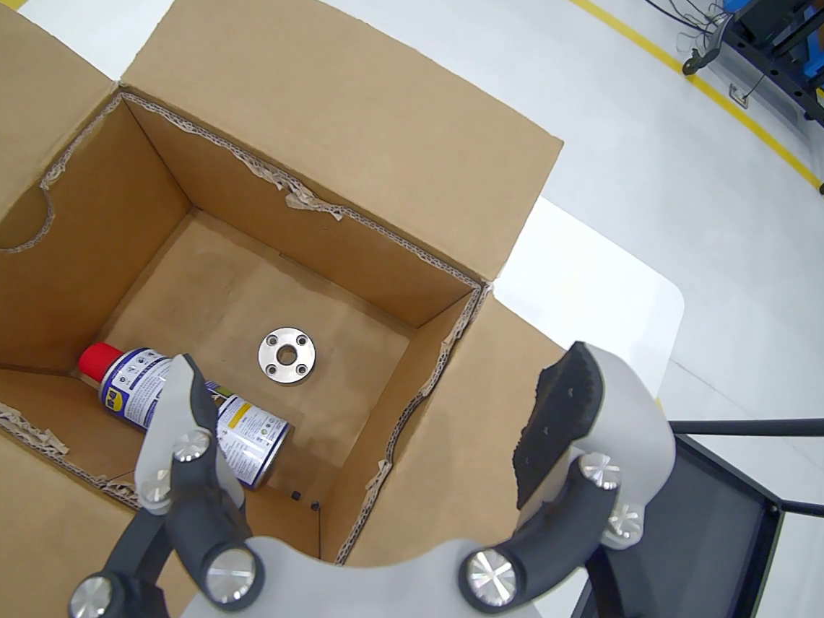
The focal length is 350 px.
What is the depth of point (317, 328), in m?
0.38
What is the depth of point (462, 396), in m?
0.23
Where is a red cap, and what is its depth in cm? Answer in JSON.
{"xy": [97, 356], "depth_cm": 30.2}
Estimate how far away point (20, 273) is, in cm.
23.7
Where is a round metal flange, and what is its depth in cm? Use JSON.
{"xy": [287, 351], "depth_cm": 36.6}
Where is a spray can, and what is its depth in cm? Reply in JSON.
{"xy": [252, 435], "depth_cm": 29.7}
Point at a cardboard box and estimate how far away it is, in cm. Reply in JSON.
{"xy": [277, 162], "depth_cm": 23.9}
